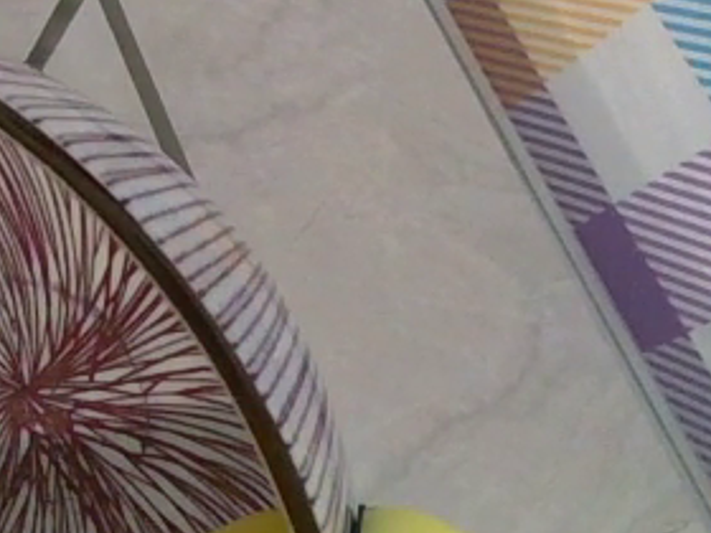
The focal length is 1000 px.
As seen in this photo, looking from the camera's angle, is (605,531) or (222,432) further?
(605,531)

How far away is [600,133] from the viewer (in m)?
0.612

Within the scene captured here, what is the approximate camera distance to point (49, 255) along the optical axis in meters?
0.128

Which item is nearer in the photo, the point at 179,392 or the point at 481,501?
the point at 179,392

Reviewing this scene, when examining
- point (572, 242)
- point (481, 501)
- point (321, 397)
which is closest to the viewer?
point (321, 397)

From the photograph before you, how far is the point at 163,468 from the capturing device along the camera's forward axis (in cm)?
13.5

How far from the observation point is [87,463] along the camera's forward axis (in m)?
0.140

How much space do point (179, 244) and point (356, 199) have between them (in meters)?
0.403

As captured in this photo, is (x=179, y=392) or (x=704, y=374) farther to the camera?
(x=704, y=374)

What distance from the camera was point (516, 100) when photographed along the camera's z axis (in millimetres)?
650

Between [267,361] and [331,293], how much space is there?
368 mm

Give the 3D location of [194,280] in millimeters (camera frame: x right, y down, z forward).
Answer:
(-12, 1, 76)

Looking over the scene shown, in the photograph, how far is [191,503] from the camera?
0.436 ft

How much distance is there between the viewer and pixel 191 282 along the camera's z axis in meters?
0.076

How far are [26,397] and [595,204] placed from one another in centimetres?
52.7

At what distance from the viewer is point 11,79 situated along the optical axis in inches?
3.20

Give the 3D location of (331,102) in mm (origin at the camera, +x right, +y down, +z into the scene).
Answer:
(-12, -83, 498)

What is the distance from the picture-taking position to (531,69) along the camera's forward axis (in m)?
0.636

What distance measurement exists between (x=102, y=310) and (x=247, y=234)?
305mm

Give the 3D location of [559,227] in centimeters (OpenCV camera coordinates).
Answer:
(11.8, -2.4, 58.6)

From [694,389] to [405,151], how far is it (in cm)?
24.2

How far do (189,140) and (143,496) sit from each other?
31.7cm

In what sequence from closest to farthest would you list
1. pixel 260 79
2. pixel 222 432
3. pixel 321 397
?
pixel 321 397 → pixel 222 432 → pixel 260 79
